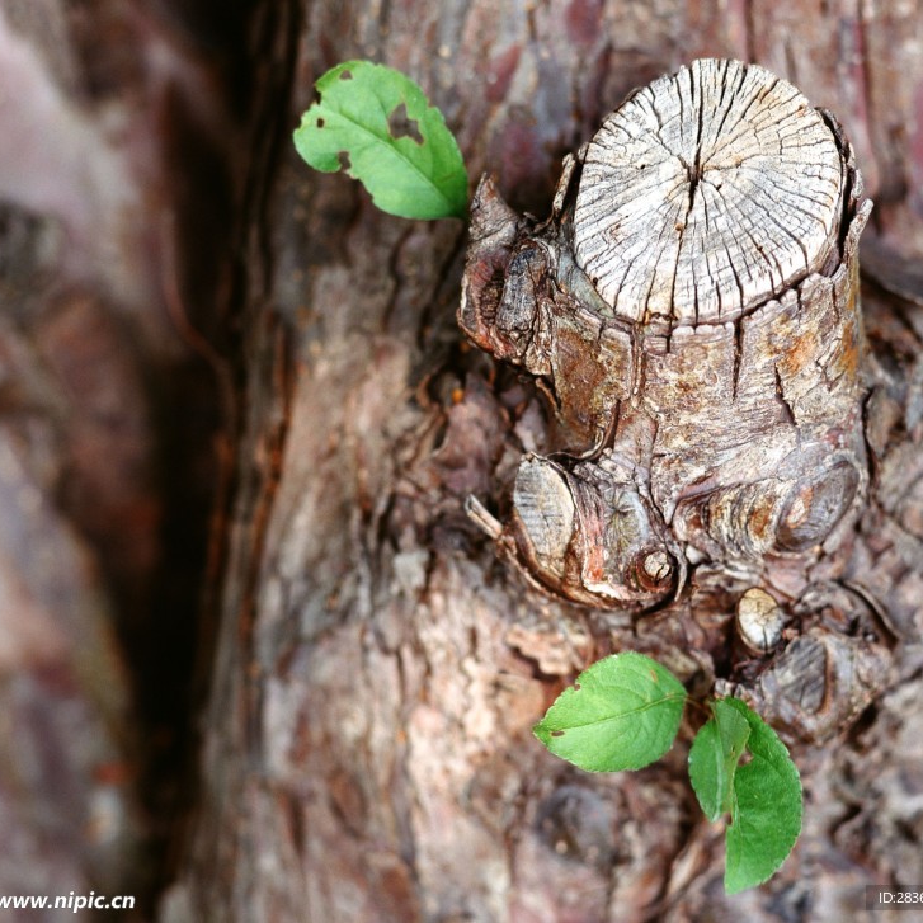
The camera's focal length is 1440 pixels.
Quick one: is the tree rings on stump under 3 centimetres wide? No
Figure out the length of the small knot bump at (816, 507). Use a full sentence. From one end to the other, the small knot bump at (816, 507) is roughly 1.7 centimetres.
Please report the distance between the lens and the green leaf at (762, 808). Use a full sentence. The scene depth at the green leaf at (762, 808) is 21.9 centimetres.
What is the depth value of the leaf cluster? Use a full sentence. The distance from the camera to the leaf cluster comes out to 22.2 centimetres.
